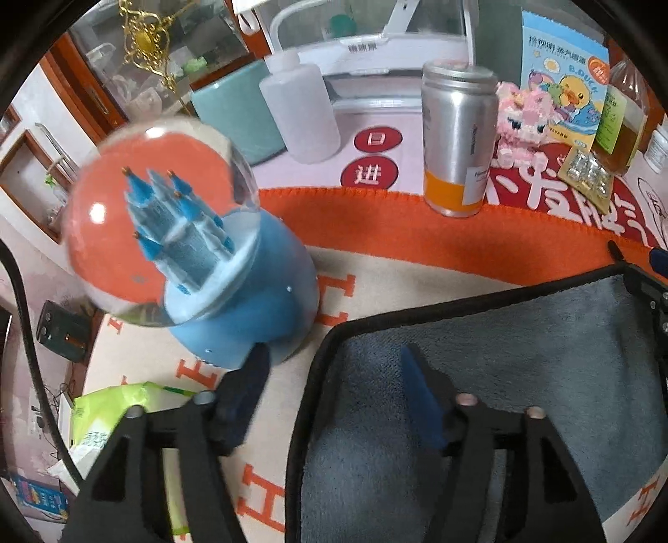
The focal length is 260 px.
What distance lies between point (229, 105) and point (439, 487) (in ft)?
1.189

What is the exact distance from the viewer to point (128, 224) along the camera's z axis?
84 mm

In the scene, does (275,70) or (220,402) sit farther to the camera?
(275,70)

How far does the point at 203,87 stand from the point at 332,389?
12.46 inches

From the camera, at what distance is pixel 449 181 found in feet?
0.517

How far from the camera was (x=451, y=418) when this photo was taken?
66mm

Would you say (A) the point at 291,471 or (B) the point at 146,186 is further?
(A) the point at 291,471

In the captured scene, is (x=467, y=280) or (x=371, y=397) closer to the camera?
(x=371, y=397)

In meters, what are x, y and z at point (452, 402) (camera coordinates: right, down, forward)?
(0.040, 0.039, 0.072)

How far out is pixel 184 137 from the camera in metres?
0.072

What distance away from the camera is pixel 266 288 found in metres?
0.120

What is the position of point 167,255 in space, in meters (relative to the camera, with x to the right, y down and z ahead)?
(-0.075, -0.013, 0.099)

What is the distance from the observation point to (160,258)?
96mm

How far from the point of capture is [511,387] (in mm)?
109

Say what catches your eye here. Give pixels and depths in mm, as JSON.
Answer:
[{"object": "grey towel", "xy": [522, 376], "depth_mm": 110}, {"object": "blue-based snow globe", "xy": [167, 242], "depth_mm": 97}]

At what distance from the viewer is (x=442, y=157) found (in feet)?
0.482

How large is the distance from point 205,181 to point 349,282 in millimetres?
117

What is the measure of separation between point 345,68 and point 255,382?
12.53 inches
